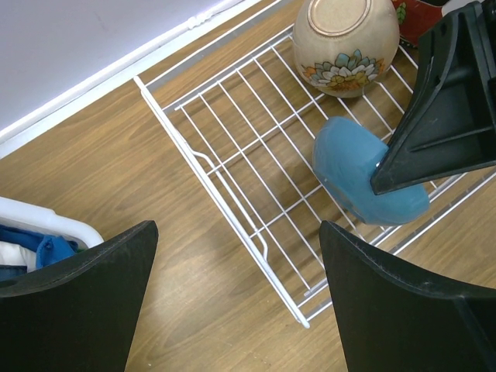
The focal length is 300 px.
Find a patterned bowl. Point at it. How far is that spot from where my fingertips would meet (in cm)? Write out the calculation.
Where the fingertips would meet: pixel (237, 228), depth ≈ 14.9 cm
Patterned bowl: pixel (345, 39), depth ≈ 28.8 cm
Ahead = object depth - fingertip depth = 28.8 - 14.9 = 13.9 cm
Right of the fingertips ≈ 9.7 cm
Down from the fingertips ≈ -16.3 cm
Distance = √(ahead² + right² + down²) = √(13.9² + 9.7² + (-16.3)²) = 23.5 cm
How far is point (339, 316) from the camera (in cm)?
12.1
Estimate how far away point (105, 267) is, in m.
0.10
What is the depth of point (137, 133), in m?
0.39
